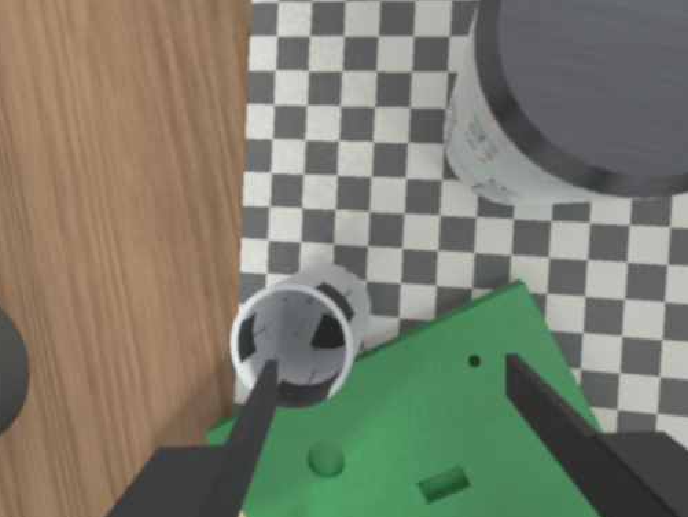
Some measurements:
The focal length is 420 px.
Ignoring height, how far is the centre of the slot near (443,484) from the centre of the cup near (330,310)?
9.7 cm.
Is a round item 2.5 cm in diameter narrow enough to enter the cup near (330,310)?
Yes.
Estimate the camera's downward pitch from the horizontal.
78 degrees.
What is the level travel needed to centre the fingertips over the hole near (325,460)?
8.1 cm.
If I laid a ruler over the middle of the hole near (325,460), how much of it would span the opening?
1.9 cm.
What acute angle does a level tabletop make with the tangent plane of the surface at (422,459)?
0 degrees.
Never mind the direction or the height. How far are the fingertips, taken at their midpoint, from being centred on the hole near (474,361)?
3.9 cm.
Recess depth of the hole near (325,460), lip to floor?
0.5 cm.
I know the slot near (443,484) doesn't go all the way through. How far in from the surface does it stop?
0.7 cm.
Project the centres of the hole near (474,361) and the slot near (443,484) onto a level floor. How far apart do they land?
6.0 cm.
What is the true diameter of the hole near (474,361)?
0.6 cm.
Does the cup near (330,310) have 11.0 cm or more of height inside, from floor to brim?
No.
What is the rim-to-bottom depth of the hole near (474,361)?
0.9 cm.
